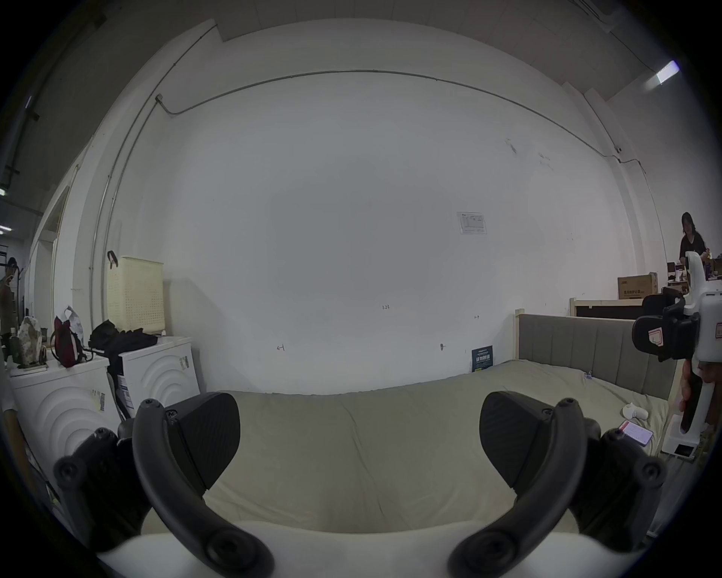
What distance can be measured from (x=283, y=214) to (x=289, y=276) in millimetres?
402

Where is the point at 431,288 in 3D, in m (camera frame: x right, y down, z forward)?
(0.428, -0.011, 1.261)

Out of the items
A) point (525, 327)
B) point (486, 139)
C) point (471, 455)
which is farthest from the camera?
point (486, 139)

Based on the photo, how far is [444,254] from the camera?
1277 millimetres

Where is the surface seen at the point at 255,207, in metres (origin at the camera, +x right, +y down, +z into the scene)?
(-0.698, -0.539, 1.229)

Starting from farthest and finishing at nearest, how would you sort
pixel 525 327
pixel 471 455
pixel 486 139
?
pixel 486 139
pixel 525 327
pixel 471 455

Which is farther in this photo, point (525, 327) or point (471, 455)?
point (525, 327)

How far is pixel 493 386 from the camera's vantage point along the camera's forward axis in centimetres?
90.6

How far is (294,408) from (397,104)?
2.262m

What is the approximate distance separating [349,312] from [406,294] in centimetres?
35.0

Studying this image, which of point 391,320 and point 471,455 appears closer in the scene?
point 471,455

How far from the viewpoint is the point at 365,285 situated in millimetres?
1240

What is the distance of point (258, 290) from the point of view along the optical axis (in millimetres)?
1203

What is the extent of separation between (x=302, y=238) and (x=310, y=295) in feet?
1.144

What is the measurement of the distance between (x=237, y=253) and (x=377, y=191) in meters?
0.982

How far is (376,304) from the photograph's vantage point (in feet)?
4.059

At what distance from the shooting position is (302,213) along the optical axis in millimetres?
1244

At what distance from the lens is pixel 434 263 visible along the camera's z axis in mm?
1270

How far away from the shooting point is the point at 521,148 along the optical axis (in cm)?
137.1

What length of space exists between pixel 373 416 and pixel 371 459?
0.283m

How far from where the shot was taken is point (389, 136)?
1304 millimetres

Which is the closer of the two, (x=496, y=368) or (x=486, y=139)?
(x=496, y=368)

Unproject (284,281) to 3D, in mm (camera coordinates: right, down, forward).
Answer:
(-454, -49, 1216)
